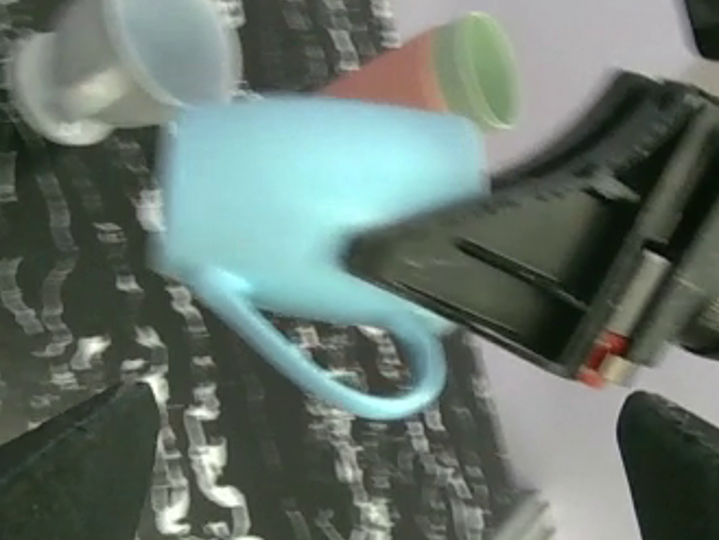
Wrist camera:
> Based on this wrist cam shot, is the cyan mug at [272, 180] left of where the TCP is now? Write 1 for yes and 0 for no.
1
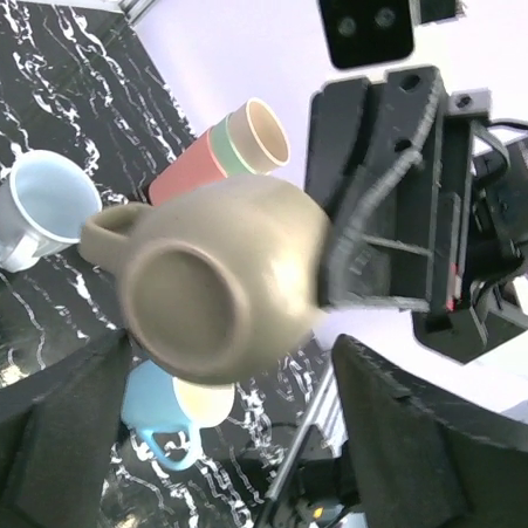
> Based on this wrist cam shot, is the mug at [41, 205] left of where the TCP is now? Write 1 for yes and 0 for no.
1
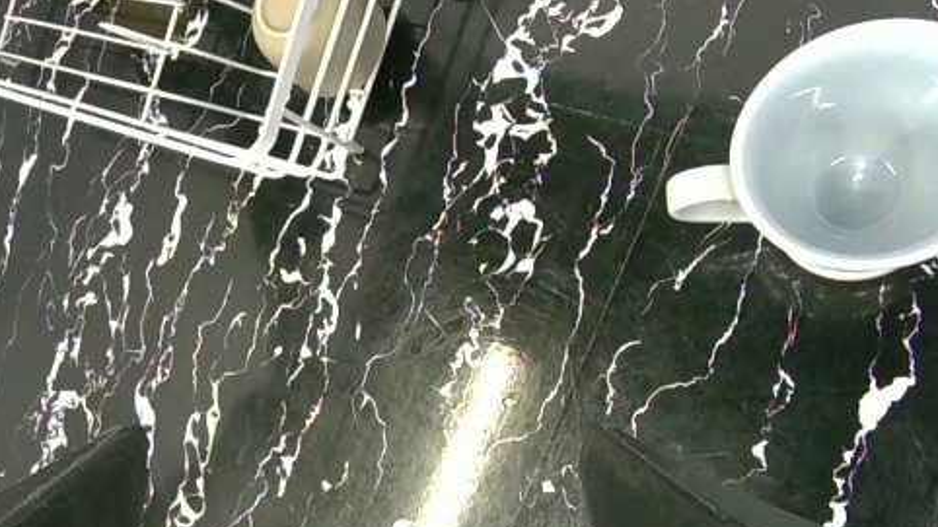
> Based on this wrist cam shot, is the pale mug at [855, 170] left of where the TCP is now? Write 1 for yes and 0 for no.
0
